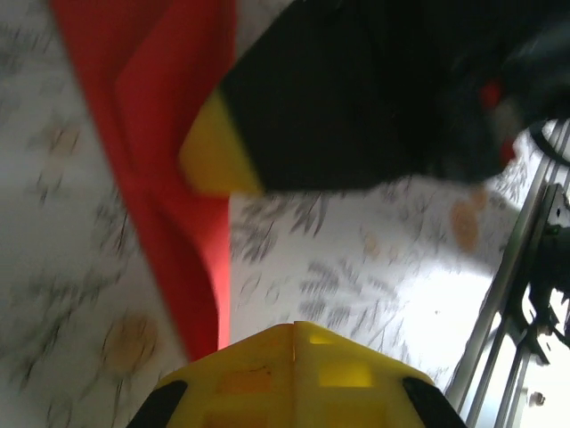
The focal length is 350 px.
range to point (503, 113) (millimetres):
78
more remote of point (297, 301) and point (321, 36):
point (297, 301)
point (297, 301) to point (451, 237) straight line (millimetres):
143
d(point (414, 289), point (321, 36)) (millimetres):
159
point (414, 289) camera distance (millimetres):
206
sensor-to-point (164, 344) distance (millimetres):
118
